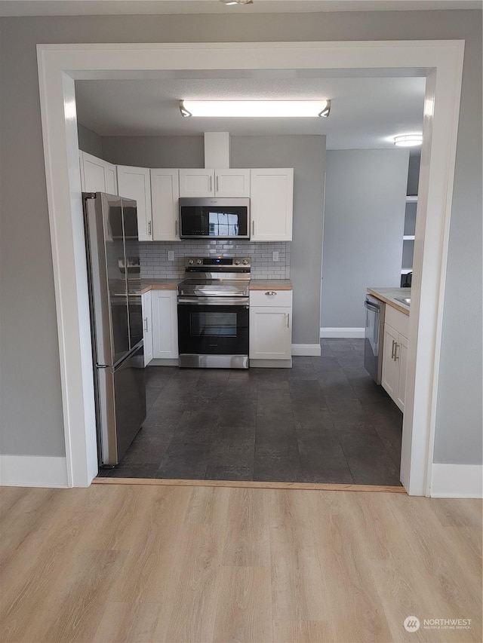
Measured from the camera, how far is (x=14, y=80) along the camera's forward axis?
7.45 feet

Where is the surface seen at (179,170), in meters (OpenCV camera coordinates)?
(-0.66, -1.60, 4.81)

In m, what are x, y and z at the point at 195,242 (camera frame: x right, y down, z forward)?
(-0.53, -0.92, 5.29)

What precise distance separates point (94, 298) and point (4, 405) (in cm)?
79

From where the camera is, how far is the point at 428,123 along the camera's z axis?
2.26m

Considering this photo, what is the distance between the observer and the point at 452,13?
83.7 inches

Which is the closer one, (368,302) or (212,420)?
(212,420)

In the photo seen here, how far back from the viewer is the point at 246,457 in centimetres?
297

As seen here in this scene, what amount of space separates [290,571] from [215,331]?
3059 millimetres

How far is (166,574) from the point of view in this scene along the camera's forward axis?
1.95 metres

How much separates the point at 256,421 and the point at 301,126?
292 centimetres

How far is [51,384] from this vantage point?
2.56 m

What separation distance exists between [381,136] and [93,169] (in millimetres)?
3081

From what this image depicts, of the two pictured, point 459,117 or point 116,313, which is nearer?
point 459,117

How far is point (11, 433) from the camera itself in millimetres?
2615

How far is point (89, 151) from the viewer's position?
4.75 meters

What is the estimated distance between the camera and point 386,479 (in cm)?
268

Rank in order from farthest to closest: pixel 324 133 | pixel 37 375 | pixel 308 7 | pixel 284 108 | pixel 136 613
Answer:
pixel 324 133
pixel 284 108
pixel 37 375
pixel 308 7
pixel 136 613

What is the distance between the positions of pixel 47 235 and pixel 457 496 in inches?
104

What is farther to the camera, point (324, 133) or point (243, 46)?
point (324, 133)

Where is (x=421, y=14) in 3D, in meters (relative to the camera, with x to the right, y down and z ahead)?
(0.84, -1.44, 2.13)

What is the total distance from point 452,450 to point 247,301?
8.73 feet

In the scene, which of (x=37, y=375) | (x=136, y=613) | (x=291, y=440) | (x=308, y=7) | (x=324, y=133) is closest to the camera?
(x=136, y=613)
